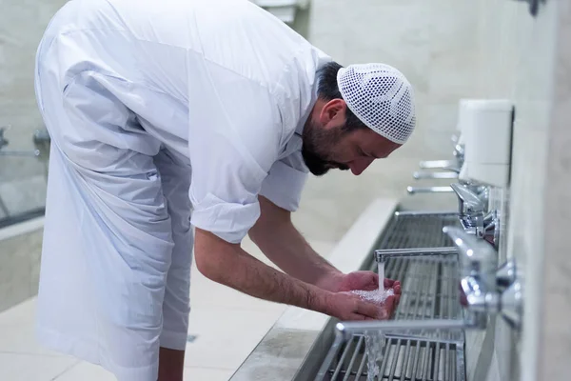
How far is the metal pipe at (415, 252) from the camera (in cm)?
128.3
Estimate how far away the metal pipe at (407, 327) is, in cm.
81.6
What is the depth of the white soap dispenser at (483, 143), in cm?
116.9
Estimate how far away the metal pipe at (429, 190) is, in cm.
213.5
